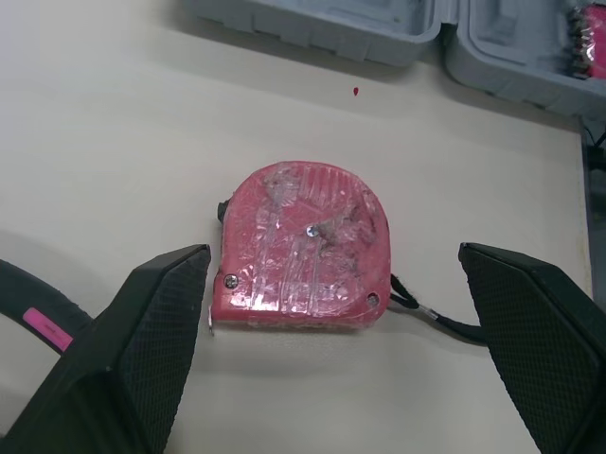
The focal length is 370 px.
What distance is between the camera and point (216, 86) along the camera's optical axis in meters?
0.151

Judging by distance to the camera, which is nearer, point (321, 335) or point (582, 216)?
point (321, 335)

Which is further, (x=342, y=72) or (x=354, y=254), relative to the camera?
(x=342, y=72)

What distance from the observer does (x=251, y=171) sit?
0.464 feet

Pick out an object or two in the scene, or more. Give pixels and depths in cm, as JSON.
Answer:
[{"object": "pink tape measure", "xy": [305, 248], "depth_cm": 11.6}]

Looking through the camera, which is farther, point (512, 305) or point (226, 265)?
point (226, 265)

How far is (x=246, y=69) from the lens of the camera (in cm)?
15.6

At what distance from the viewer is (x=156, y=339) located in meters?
0.066

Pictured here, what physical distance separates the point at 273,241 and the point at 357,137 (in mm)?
64

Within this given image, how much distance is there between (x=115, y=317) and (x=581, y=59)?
21.4 cm

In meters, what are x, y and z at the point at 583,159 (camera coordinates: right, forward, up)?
(0.127, 0.169, 0.030)

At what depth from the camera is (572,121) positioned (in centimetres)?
17.6

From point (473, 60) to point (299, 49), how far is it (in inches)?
2.90

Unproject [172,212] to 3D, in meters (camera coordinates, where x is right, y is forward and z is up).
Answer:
(-0.046, 0.131, 0.005)

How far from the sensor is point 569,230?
15.5 centimetres

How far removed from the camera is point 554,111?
173mm

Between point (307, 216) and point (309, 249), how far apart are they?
0.036 ft

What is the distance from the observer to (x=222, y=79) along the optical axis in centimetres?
15.3
